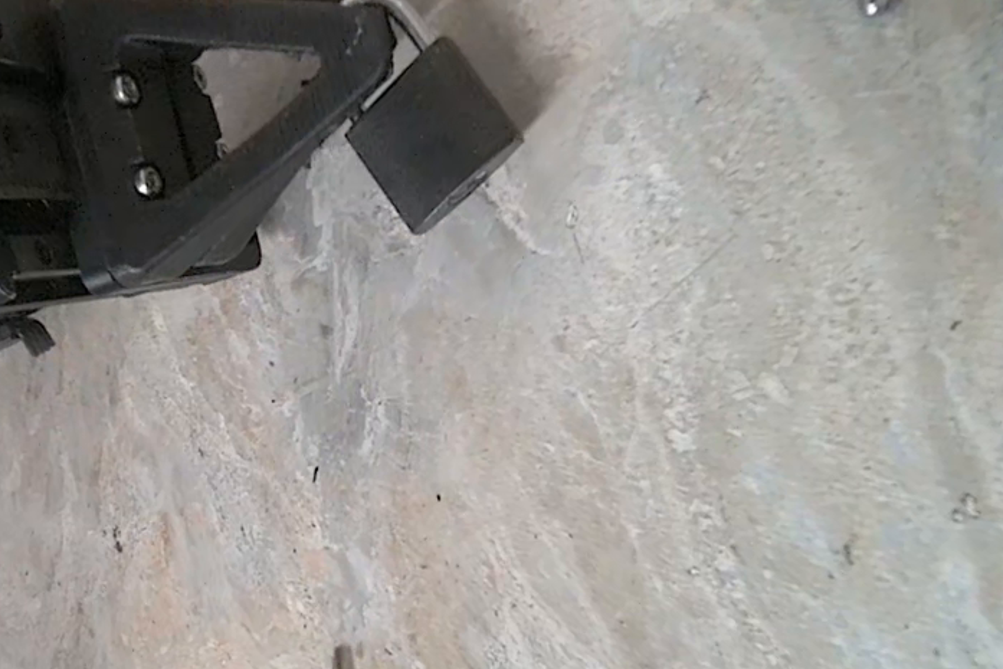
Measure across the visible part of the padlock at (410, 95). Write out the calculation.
Actual size ≈ 3.2 cm
Endpoints: (349, 141), (464, 57)
Size in pixels = √((464 − 349)² + (141 − 57)²) = 142 px
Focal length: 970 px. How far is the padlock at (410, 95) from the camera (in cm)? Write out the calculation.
Distance = focal length × actual size ÷ size in pixels = 970 × 3.2 ÷ 142 = 21.9 cm
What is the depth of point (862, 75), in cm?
17.1
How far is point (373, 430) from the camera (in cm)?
28.4
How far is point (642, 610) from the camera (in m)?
0.222
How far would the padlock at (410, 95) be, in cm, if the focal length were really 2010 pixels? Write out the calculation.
Distance = focal length × actual size ÷ size in pixels = 2010 × 3.2 ÷ 142 = 45.3 cm
